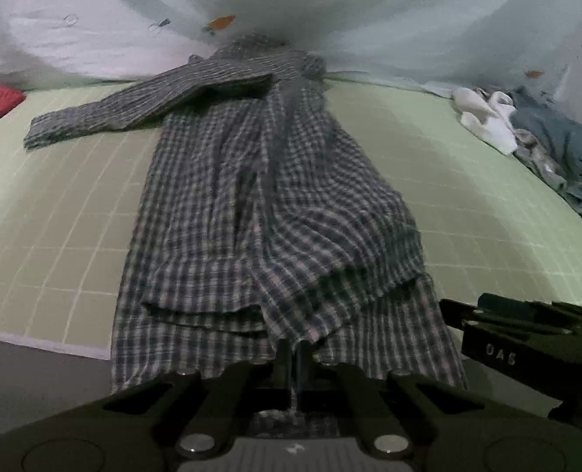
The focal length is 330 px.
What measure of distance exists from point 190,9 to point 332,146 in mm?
473

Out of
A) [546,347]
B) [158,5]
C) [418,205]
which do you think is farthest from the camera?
[158,5]

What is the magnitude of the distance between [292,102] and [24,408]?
422 mm

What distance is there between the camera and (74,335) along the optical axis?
0.20m

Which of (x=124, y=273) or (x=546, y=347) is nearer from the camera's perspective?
(x=546, y=347)

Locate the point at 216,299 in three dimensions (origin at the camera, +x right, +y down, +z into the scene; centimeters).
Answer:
(-5.0, 4.3, 21.6)

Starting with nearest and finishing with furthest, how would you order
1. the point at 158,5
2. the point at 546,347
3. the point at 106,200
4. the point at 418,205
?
the point at 546,347
the point at 106,200
the point at 418,205
the point at 158,5

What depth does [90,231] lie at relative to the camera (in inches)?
10.48

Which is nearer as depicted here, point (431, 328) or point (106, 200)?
point (431, 328)

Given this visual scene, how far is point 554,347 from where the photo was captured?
122mm

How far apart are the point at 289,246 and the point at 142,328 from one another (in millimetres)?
121

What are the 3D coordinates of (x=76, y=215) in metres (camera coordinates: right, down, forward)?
(-0.213, -0.025, 0.278)

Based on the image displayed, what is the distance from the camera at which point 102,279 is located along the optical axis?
233mm

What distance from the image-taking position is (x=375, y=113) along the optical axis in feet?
1.74

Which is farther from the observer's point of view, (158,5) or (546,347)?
(158,5)

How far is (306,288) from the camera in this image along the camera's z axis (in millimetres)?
214

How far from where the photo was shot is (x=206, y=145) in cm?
34.0

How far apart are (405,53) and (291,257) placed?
0.64 meters

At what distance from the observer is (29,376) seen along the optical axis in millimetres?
162

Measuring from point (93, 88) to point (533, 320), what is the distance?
2.404 ft

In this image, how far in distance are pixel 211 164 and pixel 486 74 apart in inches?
29.90

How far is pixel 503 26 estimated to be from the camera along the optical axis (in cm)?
54.9

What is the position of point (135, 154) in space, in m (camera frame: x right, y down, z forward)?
(-0.186, -0.102, 0.358)
